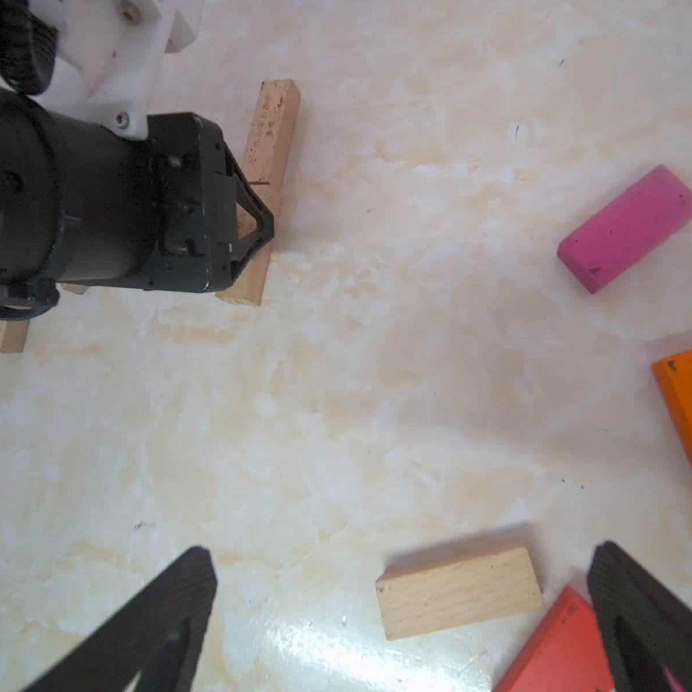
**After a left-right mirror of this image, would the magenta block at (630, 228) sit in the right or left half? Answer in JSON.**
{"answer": "left"}

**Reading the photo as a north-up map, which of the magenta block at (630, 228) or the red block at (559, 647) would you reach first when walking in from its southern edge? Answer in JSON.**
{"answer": "the red block"}

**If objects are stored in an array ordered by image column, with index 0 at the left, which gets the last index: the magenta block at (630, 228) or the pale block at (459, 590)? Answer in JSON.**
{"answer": "the magenta block"}

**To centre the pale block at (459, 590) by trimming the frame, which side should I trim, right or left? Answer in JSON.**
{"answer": "left"}

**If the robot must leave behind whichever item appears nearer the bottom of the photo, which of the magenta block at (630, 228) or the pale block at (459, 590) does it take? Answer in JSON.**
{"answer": "the magenta block"}

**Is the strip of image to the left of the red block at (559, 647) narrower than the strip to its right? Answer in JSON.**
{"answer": "no"}

